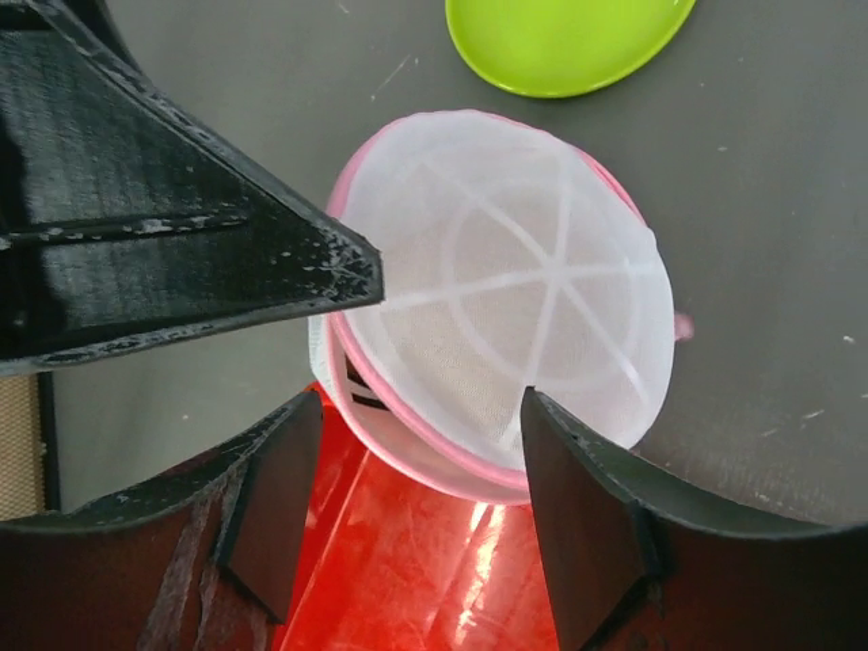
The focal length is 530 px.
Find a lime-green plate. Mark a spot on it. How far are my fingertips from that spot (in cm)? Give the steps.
Where the fingertips would meet: pixel (420, 402), depth ≈ 14.9 cm
Lime-green plate: pixel (535, 48), depth ≈ 32.8 cm
Forward = object depth − fingertip depth = 32.8 − 14.9 = 17.9 cm
Right of the fingertips ≈ 6.7 cm
Down from the fingertips ≈ -19.5 cm
Distance = √(forward² + right² + down²) = √(17.9² + 6.7² + (-19.5)²) = 27.3 cm
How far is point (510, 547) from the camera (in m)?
0.307
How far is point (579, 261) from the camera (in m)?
0.224
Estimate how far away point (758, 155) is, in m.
0.289
